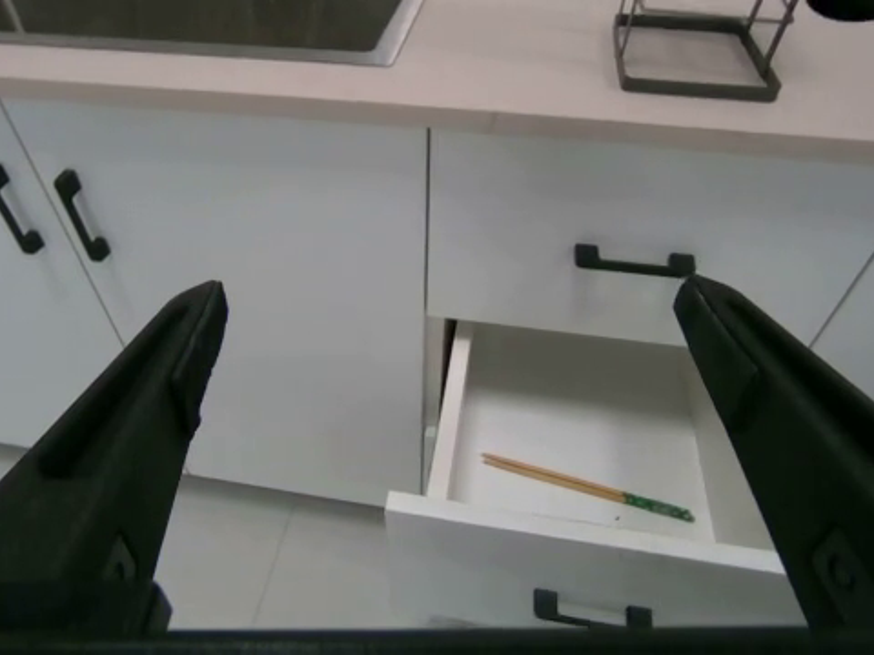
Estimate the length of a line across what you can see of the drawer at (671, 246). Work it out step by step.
True span ≈ 37.8 cm
Opposite edges: (430, 225), (865, 263)
Apparent span = √((865 − 430)² + (263 − 225)²) = 437 px
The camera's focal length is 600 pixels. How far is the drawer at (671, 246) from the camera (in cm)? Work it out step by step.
Depth = focal length × true span / apparent span = 600 × 37.8 / 437 = 51.9 cm
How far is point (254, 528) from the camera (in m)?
1.02
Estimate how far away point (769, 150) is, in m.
0.44
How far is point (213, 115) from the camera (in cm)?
50.6
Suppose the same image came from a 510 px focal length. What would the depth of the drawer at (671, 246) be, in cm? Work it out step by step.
Depth = focal length × true span / apparent span = 510 × 37.8 / 437 = 44.1 cm
